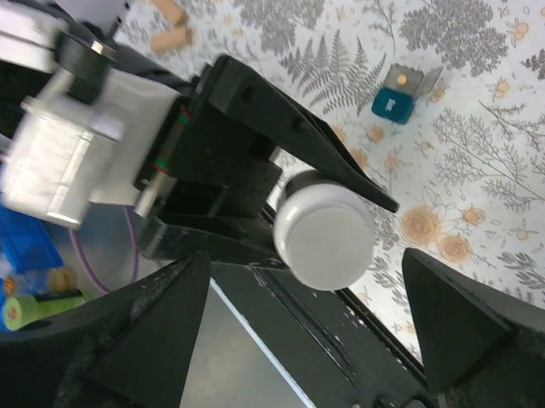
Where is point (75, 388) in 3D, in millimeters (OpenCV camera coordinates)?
(-33, 31, 64)

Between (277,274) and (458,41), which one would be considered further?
(277,274)

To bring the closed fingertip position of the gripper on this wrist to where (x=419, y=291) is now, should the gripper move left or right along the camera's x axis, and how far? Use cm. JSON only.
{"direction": "right", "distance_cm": 3.4}

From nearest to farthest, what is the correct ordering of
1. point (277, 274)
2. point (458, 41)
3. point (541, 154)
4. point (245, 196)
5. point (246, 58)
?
point (245, 196) → point (541, 154) → point (458, 41) → point (277, 274) → point (246, 58)

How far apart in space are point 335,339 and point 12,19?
0.41m

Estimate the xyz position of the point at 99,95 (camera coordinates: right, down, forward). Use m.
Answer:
(-0.058, -0.037, 0.130)

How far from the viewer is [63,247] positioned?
72.0cm

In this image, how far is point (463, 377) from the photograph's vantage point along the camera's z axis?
8.1 centimetres

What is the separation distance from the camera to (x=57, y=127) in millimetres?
120

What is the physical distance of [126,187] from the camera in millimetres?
179

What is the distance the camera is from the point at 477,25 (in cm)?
36.6

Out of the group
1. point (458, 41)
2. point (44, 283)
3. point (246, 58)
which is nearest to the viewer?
point (458, 41)

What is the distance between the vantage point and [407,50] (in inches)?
15.88

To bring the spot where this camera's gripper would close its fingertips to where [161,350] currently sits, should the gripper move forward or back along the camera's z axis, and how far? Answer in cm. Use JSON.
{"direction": "back", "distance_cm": 5.1}

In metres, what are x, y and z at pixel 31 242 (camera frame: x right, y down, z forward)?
(-0.438, 0.071, 0.710)

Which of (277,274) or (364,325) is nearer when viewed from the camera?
(364,325)

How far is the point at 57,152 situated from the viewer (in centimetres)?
12.2

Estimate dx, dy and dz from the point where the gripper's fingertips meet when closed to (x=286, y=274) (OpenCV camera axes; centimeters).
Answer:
(0.5, 7.0, 31.7)

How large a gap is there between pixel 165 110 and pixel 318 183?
80 mm

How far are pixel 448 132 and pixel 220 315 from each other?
0.37 m

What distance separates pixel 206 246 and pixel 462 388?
5.39 inches

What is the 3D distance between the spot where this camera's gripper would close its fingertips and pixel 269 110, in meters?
0.07

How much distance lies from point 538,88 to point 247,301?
41.0 cm

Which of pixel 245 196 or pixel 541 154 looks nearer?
pixel 245 196

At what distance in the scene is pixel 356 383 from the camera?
0.41m

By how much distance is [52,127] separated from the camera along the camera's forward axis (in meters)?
0.12

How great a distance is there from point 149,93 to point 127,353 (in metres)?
0.12
